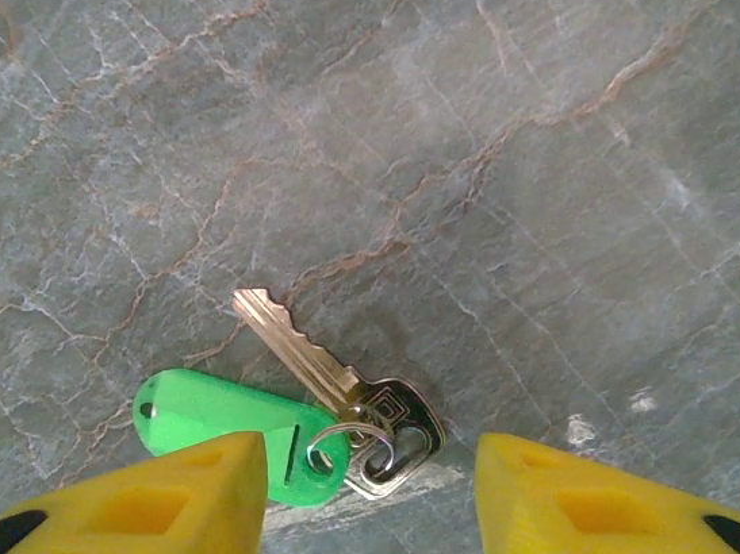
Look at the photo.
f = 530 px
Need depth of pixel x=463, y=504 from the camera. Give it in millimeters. 111
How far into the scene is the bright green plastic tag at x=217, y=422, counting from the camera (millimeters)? 110
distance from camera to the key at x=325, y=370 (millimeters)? 110
